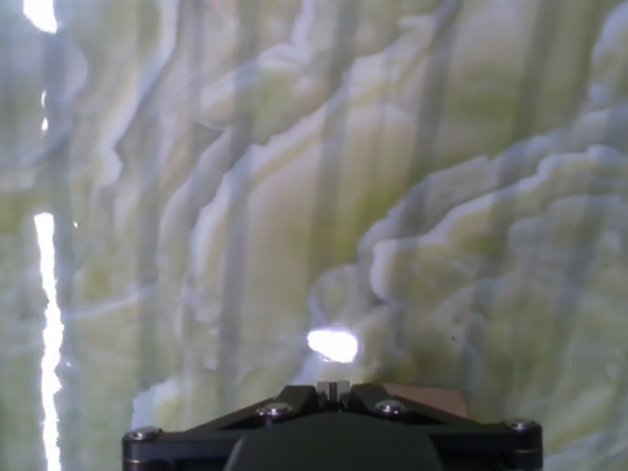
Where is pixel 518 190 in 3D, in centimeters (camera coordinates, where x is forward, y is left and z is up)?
(25.4, -8.9, 2.0)

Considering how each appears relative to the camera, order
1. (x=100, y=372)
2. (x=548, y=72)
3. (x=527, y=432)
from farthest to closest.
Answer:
(x=100, y=372) → (x=548, y=72) → (x=527, y=432)

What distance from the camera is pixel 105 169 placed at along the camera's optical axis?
26.4cm

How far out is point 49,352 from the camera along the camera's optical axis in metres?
0.301

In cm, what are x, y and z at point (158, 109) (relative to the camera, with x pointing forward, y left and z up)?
(25.3, 6.5, 5.3)

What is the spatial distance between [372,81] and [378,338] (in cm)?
12.1

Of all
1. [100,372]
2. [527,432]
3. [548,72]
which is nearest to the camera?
[527,432]

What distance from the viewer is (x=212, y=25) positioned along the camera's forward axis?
24.0cm

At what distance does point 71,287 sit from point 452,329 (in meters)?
0.181

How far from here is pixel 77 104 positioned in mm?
255

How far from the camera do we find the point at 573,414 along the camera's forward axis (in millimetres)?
292

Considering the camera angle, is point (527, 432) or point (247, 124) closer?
point (527, 432)

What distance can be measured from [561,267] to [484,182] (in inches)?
2.17

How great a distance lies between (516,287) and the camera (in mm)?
270

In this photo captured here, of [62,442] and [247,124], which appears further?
[62,442]

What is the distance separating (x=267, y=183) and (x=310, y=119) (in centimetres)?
3.4

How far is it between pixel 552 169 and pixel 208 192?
0.493 feet

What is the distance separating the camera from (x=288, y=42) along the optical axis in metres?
0.240

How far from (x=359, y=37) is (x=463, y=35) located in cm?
4.2

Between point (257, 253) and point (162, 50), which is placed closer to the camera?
point (162, 50)

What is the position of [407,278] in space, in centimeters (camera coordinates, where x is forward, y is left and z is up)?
(27.2, -4.3, -2.0)

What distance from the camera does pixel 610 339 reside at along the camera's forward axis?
0.276 m

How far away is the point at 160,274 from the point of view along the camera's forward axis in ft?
0.922
